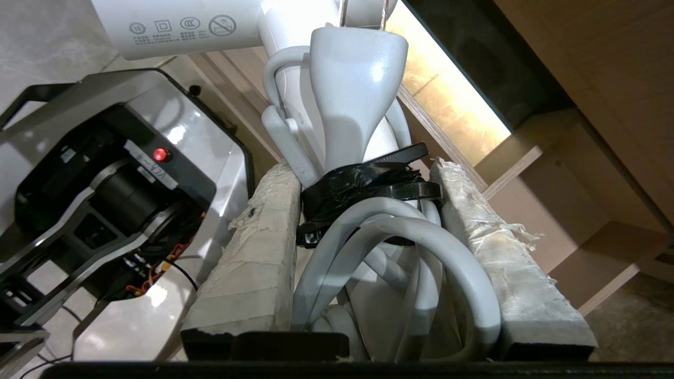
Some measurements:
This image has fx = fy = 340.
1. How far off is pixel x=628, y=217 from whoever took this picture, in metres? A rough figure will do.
0.46 m
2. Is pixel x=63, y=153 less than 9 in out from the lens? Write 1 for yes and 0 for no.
0
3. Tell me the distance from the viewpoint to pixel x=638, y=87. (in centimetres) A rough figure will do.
31 cm
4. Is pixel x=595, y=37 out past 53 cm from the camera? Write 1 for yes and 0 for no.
0
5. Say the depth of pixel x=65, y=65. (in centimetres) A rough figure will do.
76 cm
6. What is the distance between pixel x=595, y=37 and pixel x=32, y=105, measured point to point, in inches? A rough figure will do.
31 in
